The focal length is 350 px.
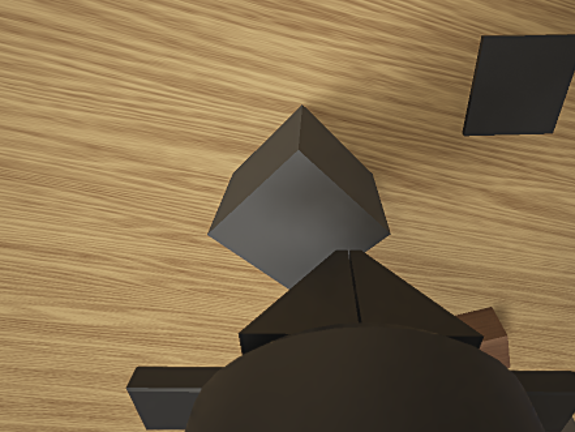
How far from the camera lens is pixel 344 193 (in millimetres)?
140

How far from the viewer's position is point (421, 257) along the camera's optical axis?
0.231m

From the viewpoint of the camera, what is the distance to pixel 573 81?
0.516ft

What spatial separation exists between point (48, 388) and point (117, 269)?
168 mm

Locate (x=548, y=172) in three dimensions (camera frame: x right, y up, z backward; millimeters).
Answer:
(157, 26, -187)

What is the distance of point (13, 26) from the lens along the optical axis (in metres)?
0.169

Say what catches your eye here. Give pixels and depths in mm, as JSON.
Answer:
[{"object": "tile", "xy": [520, 82], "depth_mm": 157}, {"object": "cube", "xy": [299, 202], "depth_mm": 144}]

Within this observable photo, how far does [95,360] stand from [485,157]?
0.331 metres

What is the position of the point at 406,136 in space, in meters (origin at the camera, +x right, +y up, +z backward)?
(0.066, 0.044, -0.182)

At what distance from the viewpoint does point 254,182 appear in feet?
0.494

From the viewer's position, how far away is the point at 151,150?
7.83 inches

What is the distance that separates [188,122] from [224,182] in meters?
0.038

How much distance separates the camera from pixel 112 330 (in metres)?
0.290

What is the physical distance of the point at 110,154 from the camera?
20.2cm
